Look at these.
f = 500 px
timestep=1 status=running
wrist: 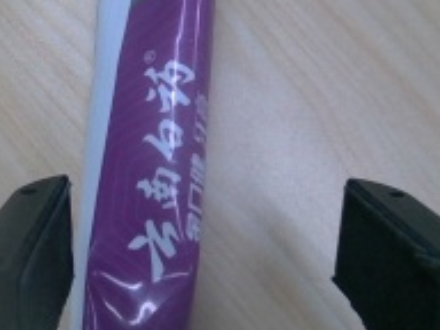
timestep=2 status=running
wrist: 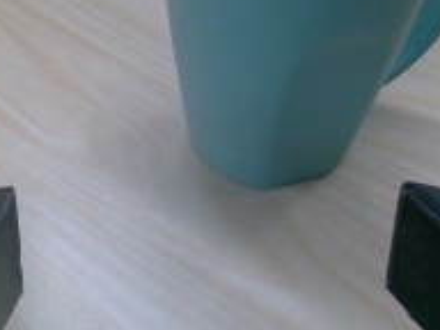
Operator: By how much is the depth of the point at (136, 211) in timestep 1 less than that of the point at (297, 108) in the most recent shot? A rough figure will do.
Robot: 5 cm.
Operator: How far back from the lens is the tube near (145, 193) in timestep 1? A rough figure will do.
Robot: ~12 cm.
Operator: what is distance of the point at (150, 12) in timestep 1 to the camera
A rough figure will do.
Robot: ~13 cm.
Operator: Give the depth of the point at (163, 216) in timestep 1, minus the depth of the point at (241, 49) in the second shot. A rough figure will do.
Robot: -3 cm.
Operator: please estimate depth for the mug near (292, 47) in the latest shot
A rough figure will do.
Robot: ~15 cm.
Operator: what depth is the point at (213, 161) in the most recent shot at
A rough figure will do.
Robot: ~21 cm.
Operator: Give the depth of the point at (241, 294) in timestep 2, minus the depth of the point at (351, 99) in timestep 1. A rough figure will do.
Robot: 3 cm.
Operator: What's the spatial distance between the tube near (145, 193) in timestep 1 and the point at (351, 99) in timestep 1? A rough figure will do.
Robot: ~7 cm.
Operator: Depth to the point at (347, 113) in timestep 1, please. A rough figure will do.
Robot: ~15 cm.
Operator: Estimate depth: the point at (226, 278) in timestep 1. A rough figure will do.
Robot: ~14 cm.
